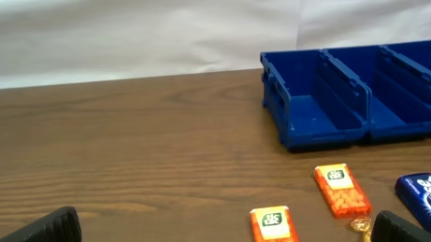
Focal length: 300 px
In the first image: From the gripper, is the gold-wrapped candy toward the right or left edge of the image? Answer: right
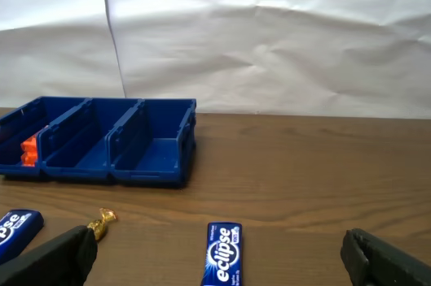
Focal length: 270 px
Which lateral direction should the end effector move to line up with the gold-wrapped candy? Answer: left
